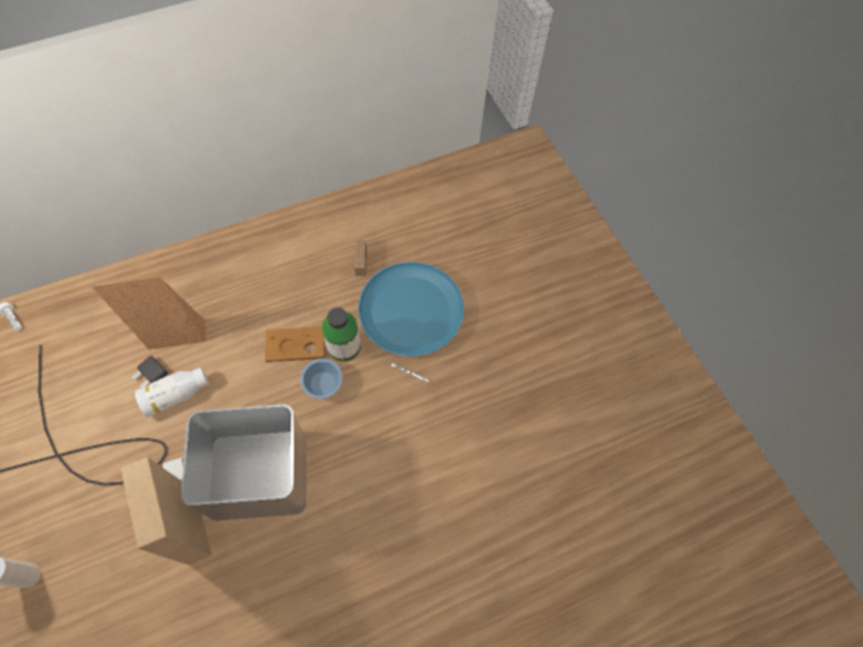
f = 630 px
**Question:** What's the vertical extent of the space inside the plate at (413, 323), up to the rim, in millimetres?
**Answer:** Approximately 15 mm.

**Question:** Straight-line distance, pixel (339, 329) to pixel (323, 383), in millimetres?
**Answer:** Approximately 111 mm.

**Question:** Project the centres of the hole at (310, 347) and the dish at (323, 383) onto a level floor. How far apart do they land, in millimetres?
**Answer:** Approximately 63 mm.

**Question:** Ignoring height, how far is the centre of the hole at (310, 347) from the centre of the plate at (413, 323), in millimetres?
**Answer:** Approximately 178 mm.

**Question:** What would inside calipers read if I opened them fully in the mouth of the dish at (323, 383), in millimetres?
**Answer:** Approximately 57 mm.

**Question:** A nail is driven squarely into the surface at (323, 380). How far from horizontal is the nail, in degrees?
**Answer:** Approximately 88°.

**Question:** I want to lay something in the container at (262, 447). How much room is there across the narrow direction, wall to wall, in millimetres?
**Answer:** Approximately 119 mm.

